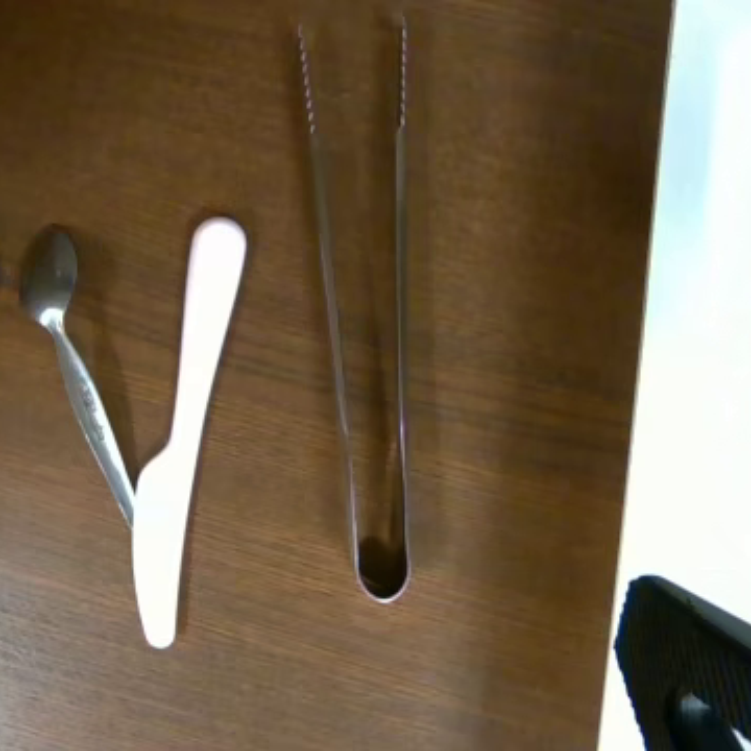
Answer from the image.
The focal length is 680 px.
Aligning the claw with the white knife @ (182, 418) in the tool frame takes 4.9 centimeters left and 6.5 centimeters down.
